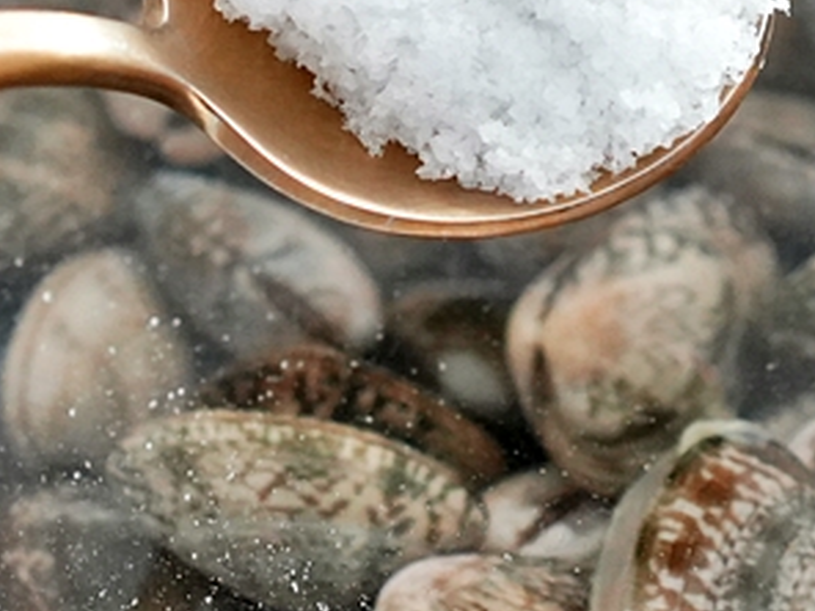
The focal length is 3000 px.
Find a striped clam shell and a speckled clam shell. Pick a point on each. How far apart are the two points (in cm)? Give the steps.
Striped clam shell: pixel (728, 609), depth ~ 28.4 cm
Speckled clam shell: pixel (293, 505), depth ~ 29.5 cm
Difference across the image ~ 4.2 cm
Depth difference = 29.5 - 28.4 = 1.1 cm
Distance = sqrt(difference across the image**2 + depth difference**2) = sqrt(4.2**2 + 1.1**2) = 4.3 cm
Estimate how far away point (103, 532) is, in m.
0.30
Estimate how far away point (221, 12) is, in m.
0.30
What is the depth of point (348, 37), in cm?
29.1
